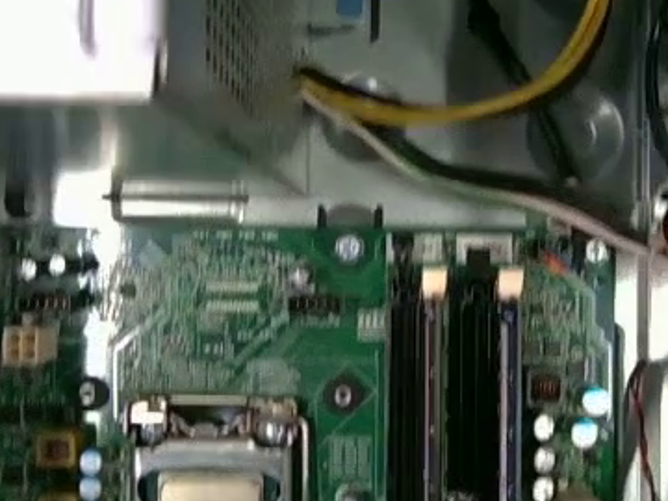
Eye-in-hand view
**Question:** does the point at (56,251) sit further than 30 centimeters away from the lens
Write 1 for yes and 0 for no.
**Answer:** 0

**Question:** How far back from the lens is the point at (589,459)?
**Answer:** 21.1 centimeters

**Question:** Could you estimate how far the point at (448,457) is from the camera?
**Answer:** 20.9 centimeters

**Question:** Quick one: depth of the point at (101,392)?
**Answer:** 22.1 centimeters

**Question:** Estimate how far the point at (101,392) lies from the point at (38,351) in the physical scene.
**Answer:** 2.2 centimeters

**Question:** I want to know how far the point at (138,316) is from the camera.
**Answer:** 22.2 centimeters

